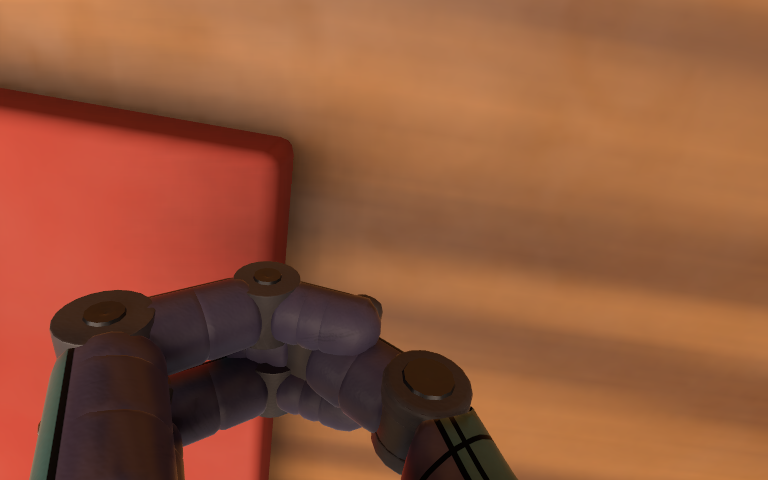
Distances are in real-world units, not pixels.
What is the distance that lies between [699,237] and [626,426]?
0.078 m

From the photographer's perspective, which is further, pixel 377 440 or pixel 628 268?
pixel 628 268

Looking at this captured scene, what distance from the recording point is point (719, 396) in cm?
14.9

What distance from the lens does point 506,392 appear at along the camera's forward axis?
151 millimetres

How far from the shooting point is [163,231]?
101 millimetres

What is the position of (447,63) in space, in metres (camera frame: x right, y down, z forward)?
(0.016, -0.043, 0.104)

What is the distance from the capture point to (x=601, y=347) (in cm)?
14.1

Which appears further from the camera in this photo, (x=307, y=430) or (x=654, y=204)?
(x=307, y=430)

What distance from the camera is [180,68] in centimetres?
10.6

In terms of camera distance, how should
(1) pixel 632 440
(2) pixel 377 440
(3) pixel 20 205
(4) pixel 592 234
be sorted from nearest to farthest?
(2) pixel 377 440
(3) pixel 20 205
(4) pixel 592 234
(1) pixel 632 440

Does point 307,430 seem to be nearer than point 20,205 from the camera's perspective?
No

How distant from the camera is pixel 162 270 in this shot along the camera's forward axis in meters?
0.106

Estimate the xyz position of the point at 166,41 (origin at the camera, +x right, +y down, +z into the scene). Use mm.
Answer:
(-53, -48, 103)

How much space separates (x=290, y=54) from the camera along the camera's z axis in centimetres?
10.4

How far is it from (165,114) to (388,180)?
6.1 centimetres

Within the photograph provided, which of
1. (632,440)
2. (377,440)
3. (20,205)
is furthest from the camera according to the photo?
(632,440)

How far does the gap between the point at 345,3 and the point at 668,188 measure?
98 mm

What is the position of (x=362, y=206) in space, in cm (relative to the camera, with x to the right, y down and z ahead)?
(-0.6, -1.0, 12.1)

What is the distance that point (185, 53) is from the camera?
10.4 centimetres

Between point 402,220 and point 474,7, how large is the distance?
5.6 centimetres

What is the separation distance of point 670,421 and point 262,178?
16.6cm

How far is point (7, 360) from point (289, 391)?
104 millimetres

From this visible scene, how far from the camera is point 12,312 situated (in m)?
0.113
